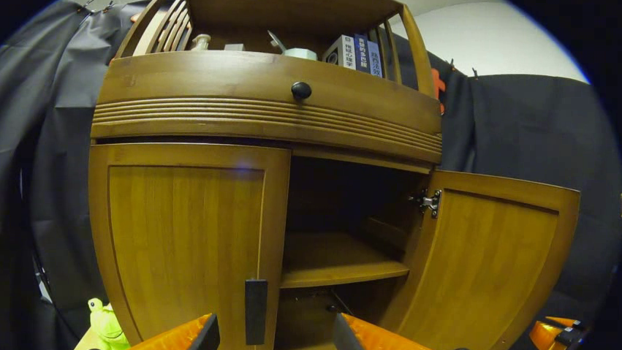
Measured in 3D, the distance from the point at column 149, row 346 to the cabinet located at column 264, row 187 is 22 centimeters.
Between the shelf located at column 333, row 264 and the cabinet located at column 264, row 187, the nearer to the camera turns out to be the cabinet.
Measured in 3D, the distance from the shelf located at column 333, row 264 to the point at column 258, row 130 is 27 centimeters.
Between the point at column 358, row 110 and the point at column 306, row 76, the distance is 9 centimeters.
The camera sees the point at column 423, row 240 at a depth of 36 centimeters.
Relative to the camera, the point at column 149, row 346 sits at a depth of 6 centimeters.
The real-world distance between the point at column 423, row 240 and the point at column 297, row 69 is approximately 36 centimeters.
